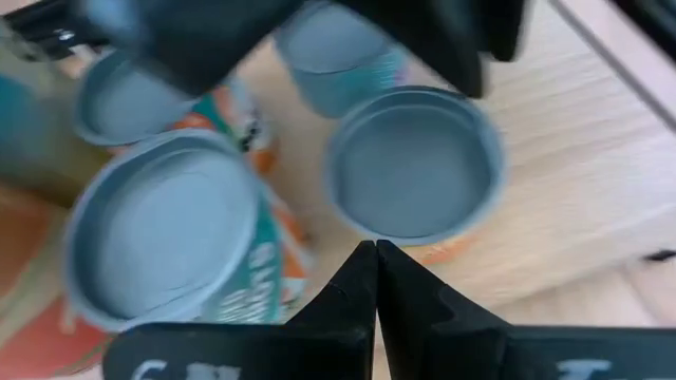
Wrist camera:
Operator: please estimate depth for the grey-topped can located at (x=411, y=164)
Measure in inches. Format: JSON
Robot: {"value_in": 5.1}
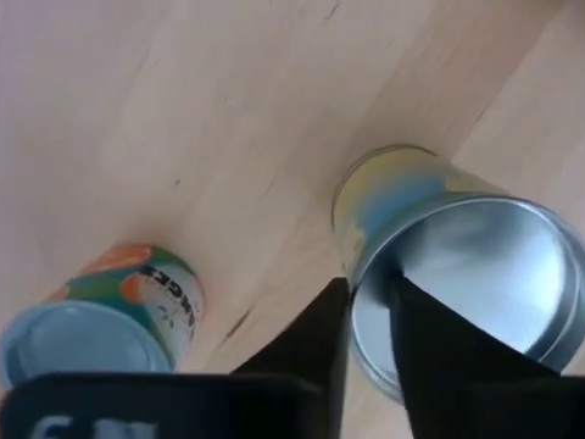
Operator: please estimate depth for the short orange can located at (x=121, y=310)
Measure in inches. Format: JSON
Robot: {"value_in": 5.9}
